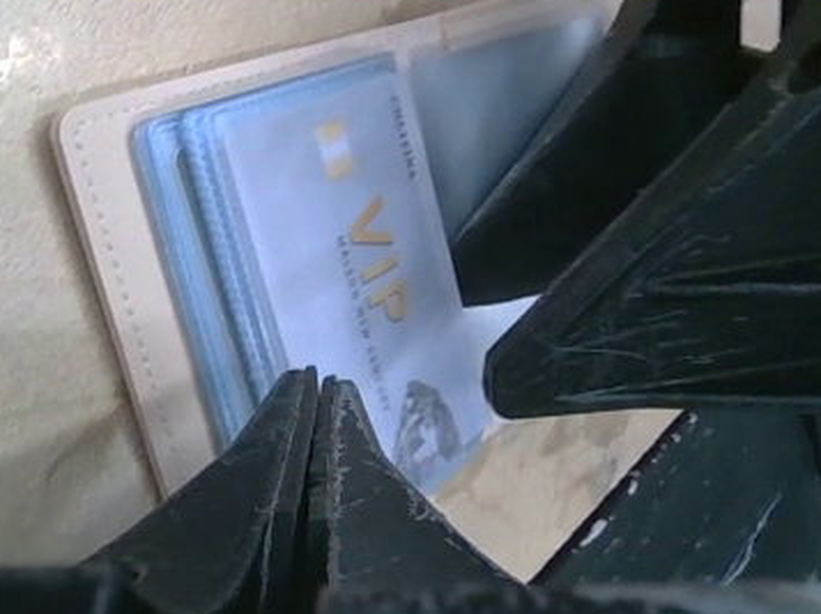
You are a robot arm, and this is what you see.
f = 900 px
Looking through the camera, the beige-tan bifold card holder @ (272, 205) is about 6 in away.
